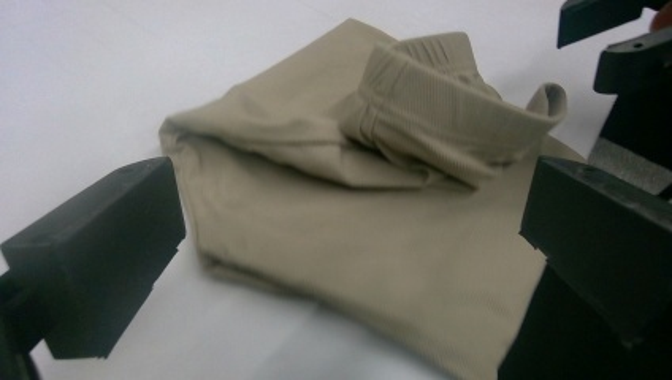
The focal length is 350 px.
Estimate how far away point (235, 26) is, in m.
0.26
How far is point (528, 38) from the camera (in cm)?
30.5
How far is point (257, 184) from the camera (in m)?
0.17
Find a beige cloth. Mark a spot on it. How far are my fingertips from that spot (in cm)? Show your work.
Where the fingertips would meet: pixel (351, 175), depth ≈ 10.8 cm
Beige cloth: pixel (335, 162), depth ≈ 17.4 cm
Ahead = object depth − fingertip depth = 17.4 − 10.8 = 6.6 cm
Right of the fingertips ≈ -0.5 cm
Down from the fingertips ≈ -0.9 cm
Distance = √(ahead² + right² + down²) = √(6.6² + (-0.5)² + (-0.9)²) = 6.7 cm
